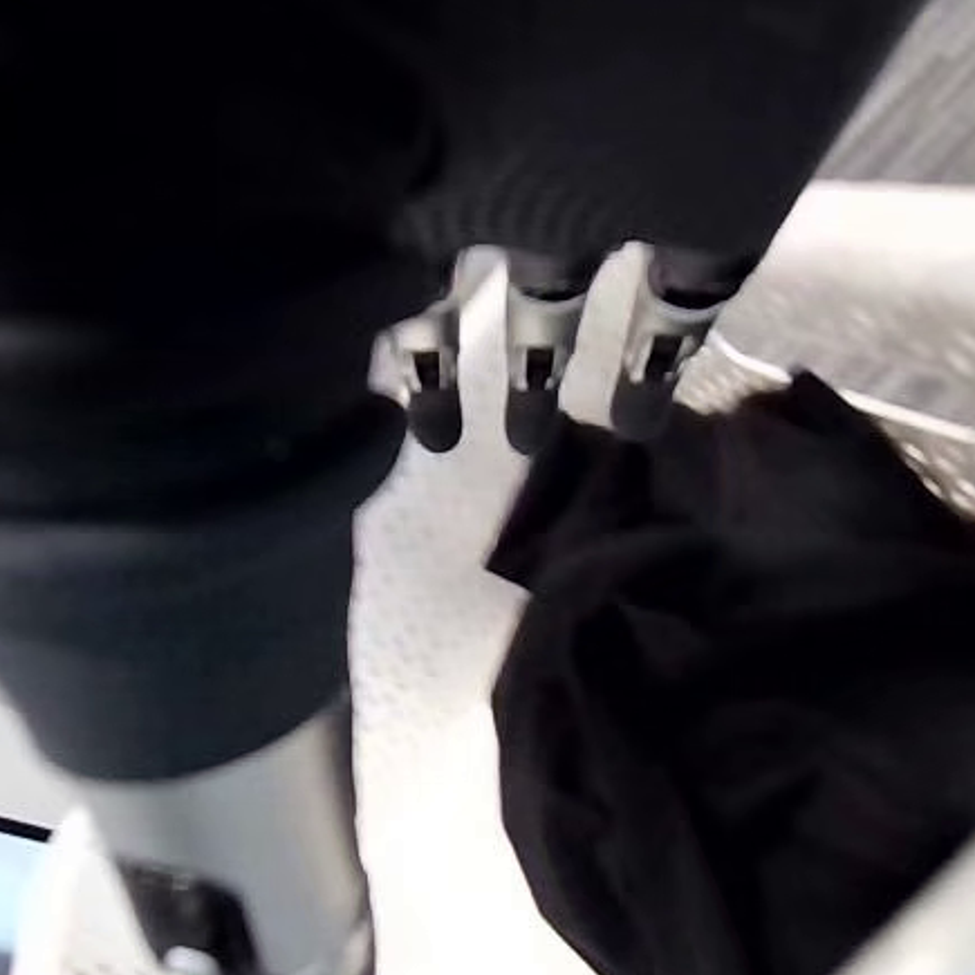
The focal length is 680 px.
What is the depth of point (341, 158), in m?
0.057
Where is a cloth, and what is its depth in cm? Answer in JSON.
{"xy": [722, 745], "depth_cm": 20.1}
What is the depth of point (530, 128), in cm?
6.6
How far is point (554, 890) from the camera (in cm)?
20.4
